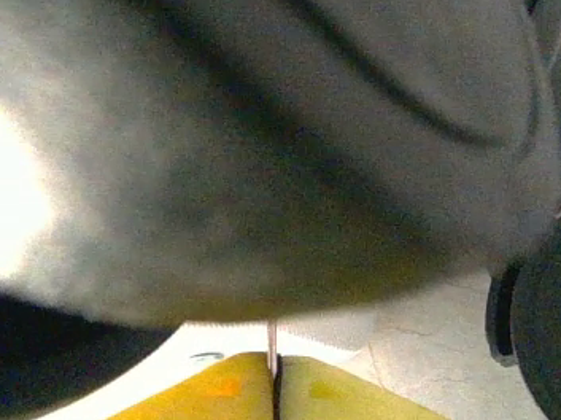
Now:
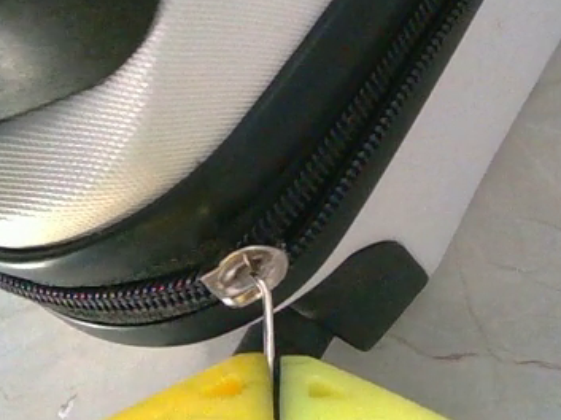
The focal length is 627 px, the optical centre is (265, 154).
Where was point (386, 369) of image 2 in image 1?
out of view
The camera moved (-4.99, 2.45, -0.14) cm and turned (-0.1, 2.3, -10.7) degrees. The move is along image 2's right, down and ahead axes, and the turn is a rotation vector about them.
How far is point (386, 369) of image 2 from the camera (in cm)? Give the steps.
Match in image 1: out of view, so can't triangulate
Depth ≈ 19.5 cm
